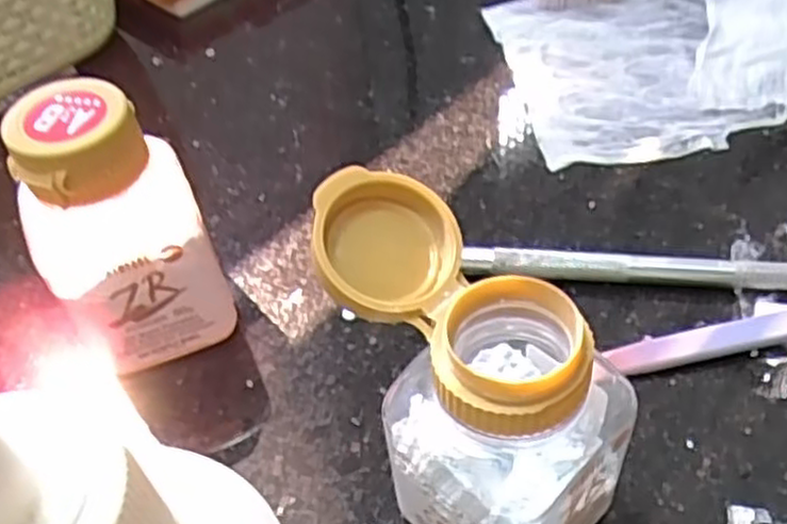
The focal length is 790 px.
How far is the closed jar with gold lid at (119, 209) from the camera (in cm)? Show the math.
Edge pixels: (54, 81), (165, 363)
Actual span ≈ 7.9 cm
Apparent span = sqrt((165 - 54)^2 + (363 - 81)^2) = 303 px
Depth = focal length * actual span / apparent span = 790 * 7.9 / 303 = 20.6 cm
